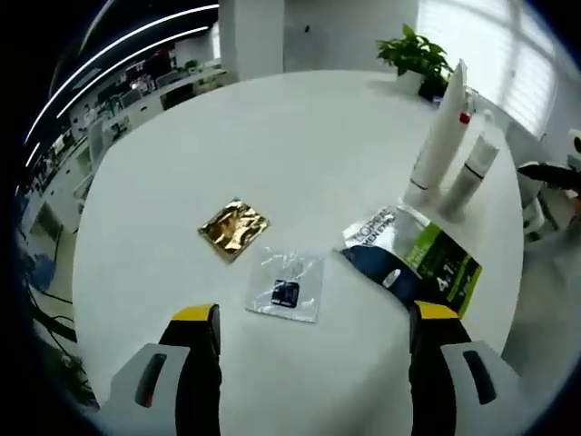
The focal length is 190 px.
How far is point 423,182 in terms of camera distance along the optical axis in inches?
7.47

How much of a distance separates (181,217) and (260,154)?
15.3cm

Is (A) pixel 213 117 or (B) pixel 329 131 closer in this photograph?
(B) pixel 329 131

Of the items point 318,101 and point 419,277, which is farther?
point 318,101

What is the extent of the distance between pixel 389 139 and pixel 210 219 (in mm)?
342

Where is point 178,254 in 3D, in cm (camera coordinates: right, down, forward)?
(-14.3, 3.4, 17.4)

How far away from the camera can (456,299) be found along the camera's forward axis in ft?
0.471

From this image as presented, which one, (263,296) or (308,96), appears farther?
(308,96)

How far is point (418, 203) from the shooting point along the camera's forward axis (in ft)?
0.711

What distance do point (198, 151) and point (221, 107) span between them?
271mm

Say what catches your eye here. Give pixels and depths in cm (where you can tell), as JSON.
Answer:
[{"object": "table", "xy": [300, 127], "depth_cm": 34.0}, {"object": "clear sachet", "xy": [285, 288]}]

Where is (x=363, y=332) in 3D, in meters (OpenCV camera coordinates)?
(0.045, 0.090, 0.136)

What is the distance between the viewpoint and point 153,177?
0.258 m

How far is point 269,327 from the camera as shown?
138 millimetres

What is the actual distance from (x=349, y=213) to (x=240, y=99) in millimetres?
551

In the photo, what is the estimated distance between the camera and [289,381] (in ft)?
0.364

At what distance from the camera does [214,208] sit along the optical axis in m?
0.213

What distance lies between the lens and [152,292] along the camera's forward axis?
0.144 metres
